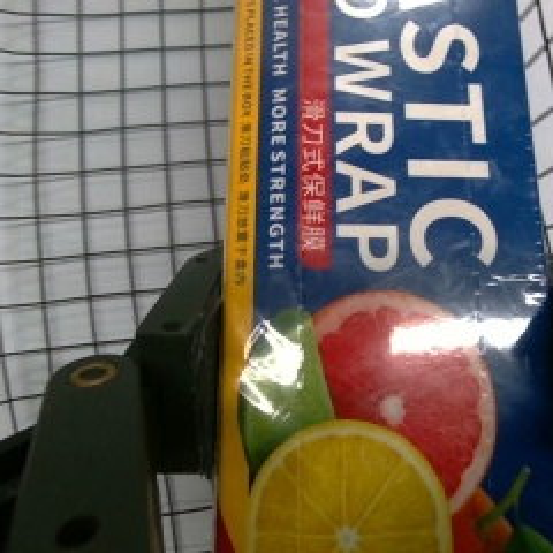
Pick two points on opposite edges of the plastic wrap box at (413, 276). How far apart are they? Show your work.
Real size ≈ 5.3 cm
Endpoints: (224, 276), (547, 276)
Size in the image = 547 − 224 = 323 px
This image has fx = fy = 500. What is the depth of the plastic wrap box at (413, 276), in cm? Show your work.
Depth = focal length × real size ÷ size in the image = 500 × 5.3 ÷ 323 = 8.2 cm
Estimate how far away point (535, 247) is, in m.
0.08
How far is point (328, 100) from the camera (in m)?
0.09
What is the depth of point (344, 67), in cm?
8.9
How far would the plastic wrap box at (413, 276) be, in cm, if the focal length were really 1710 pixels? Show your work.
Depth = focal length × real size ÷ size in the image = 1710 × 5.3 ÷ 323 = 28.1 cm
